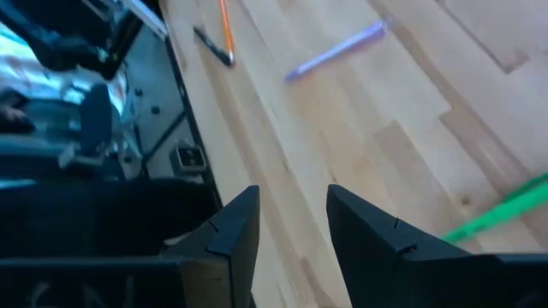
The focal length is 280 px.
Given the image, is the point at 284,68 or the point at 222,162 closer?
the point at 284,68

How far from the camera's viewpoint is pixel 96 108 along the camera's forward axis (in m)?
2.127

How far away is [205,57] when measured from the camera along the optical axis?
49.0 cm

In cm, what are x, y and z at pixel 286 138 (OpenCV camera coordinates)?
(1.8, -1.8, 36.0)

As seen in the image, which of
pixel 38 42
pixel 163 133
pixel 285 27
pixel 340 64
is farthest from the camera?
pixel 163 133

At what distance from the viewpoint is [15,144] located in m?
2.001

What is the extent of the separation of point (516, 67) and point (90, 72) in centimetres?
86.4

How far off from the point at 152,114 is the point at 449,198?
7.972ft

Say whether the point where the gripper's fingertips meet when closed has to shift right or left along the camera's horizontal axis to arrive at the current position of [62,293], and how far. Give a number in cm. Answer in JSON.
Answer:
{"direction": "left", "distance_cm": 3.6}

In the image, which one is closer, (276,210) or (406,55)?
(406,55)

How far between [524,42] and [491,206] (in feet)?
0.429

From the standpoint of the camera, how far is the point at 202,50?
499mm

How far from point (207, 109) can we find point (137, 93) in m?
2.438

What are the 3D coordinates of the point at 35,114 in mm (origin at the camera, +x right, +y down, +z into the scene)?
(-1840, -297, 2145)

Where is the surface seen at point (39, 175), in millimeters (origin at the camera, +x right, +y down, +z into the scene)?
(-1695, 171, 2012)

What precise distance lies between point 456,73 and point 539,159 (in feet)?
0.300

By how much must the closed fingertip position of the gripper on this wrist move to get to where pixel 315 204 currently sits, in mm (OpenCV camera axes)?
(40, 42, 216)

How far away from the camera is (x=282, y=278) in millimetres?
347

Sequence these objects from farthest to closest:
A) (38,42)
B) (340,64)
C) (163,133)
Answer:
1. (163,133)
2. (38,42)
3. (340,64)

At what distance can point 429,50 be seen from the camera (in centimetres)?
25.8

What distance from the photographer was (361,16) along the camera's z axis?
305 millimetres

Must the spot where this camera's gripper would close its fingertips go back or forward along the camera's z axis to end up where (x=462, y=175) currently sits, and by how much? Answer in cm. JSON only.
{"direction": "forward", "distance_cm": 12.5}

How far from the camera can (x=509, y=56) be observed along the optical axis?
22.0 centimetres

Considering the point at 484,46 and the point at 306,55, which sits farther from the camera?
the point at 306,55

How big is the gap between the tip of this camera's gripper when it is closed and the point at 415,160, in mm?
194

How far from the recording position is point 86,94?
2.236 metres

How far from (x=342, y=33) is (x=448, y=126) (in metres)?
0.155
